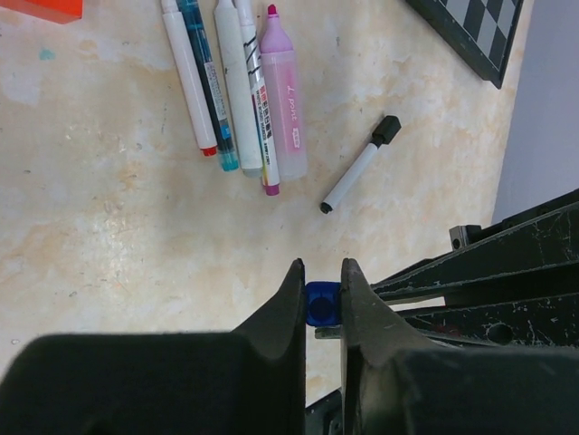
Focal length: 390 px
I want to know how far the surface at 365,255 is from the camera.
Around 35.5 centimetres.
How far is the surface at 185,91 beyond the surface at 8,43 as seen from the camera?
Around 4.5 centimetres.
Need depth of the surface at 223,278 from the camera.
Around 25.5 centimetres.
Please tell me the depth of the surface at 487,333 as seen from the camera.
Around 14.7 centimetres.
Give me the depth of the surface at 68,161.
Around 18.4 centimetres.
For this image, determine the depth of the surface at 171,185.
Around 21.8 centimetres.
